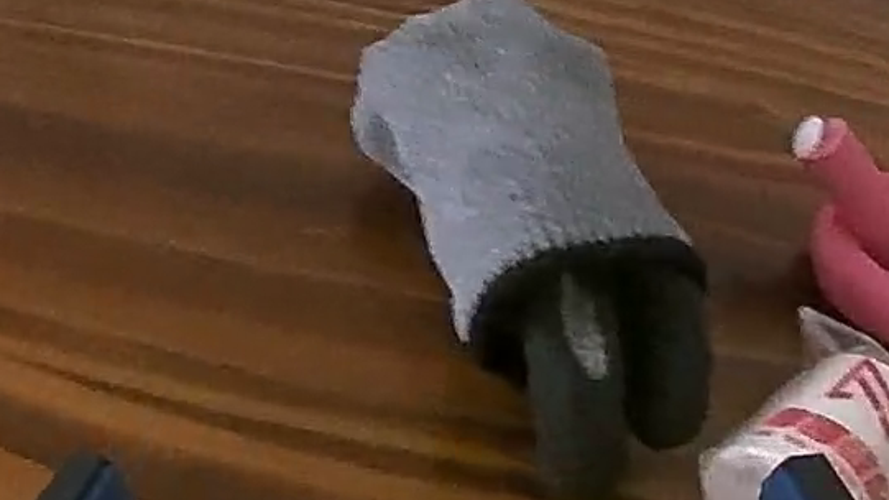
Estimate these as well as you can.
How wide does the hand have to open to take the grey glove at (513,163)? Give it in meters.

Roughly 0.047 m.

